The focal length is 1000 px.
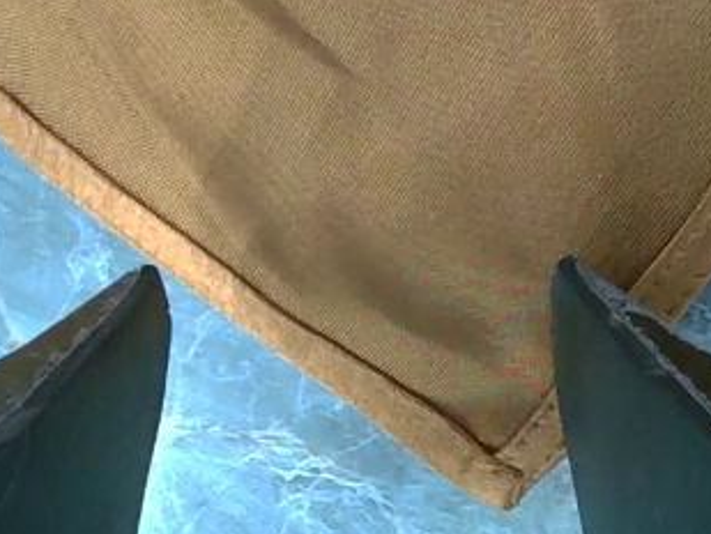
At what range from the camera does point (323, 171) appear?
16.2 cm

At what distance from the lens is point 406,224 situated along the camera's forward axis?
0.160 metres

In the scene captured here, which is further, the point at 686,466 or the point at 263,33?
the point at 263,33

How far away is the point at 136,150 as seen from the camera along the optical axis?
0.174m

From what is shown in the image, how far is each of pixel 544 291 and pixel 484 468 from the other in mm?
34

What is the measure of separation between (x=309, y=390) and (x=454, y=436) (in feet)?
0.088

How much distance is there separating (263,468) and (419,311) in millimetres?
47

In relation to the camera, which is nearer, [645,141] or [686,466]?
[686,466]

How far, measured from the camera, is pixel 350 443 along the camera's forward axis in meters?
0.178

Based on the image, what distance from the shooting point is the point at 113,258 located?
184 mm

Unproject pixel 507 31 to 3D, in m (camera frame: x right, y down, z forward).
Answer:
(0.023, -0.035, 0.145)

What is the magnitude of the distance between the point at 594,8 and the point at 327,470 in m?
0.093

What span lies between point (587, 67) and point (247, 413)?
0.087 metres

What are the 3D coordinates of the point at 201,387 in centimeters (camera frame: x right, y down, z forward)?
(-2.8, 2.2, 18.6)

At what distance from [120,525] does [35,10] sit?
9.5 cm

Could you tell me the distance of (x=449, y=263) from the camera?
0.159 m

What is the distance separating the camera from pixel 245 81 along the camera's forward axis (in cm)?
16.2

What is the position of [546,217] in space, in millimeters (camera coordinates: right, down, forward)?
(29, -8, 151)

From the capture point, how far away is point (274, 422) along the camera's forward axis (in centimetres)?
18.2

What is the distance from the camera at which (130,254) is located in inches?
7.20
